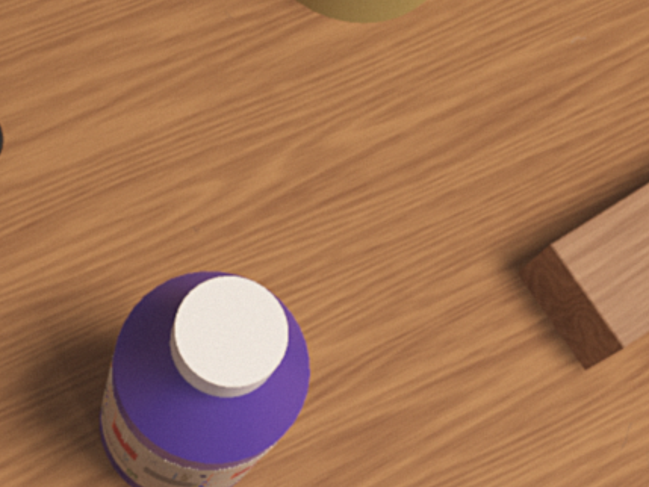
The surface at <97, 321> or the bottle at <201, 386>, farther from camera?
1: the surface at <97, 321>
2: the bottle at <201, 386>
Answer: 1
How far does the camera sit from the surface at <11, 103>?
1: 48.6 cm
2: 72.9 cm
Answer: 1
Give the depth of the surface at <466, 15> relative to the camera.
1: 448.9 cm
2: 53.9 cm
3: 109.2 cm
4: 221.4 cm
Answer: 2
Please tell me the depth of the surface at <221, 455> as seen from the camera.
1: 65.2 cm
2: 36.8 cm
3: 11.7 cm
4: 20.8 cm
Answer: 2
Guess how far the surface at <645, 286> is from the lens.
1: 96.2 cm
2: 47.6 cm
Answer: 2
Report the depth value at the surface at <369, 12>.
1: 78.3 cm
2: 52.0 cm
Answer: 2
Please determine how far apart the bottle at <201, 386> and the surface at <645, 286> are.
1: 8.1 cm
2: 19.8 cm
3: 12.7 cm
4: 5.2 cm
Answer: 2
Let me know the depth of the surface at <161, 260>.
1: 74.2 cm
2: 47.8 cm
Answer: 2
